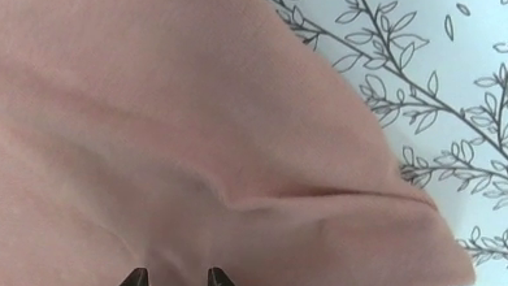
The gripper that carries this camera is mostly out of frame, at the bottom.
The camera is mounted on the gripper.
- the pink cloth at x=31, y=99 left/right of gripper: left
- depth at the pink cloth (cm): 13
